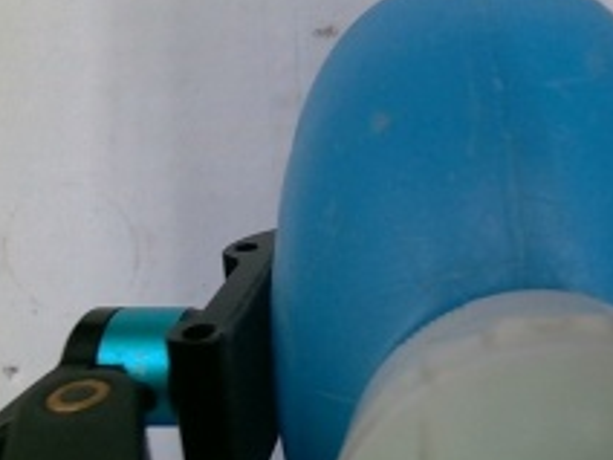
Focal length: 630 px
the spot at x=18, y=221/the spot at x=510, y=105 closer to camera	The spot at x=510, y=105.
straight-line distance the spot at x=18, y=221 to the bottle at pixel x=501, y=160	21.7 centimetres.
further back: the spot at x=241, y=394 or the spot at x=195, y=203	The spot at x=195, y=203.
